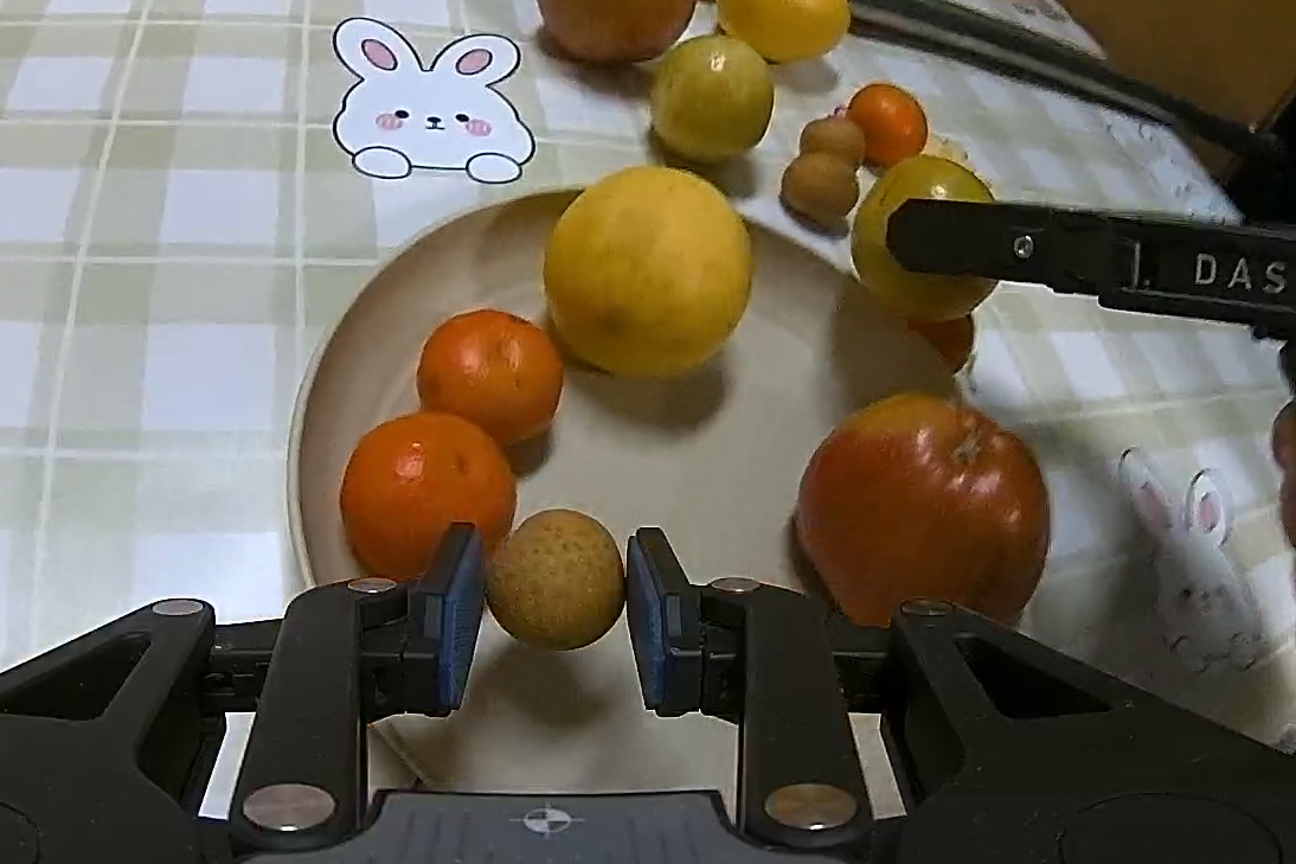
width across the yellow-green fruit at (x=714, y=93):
4.5cm
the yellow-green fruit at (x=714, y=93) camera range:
30.0cm
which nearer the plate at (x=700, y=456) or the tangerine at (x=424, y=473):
the tangerine
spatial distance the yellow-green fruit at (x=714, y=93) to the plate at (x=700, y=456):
13.3cm
